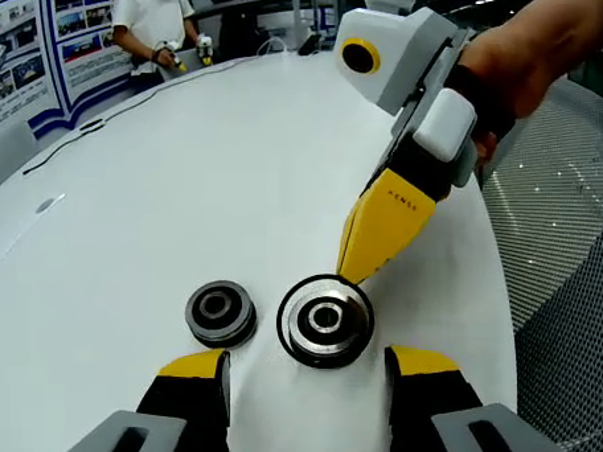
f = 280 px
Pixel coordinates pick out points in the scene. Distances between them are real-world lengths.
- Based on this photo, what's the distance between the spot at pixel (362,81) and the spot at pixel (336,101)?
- around 37 cm
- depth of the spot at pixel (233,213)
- around 25 cm
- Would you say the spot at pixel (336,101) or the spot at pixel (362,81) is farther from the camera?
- the spot at pixel (336,101)
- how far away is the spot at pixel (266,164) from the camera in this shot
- around 32 cm
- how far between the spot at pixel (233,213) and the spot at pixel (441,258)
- around 18 cm
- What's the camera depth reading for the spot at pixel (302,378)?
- around 14 cm
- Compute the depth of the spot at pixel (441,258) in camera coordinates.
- around 19 cm
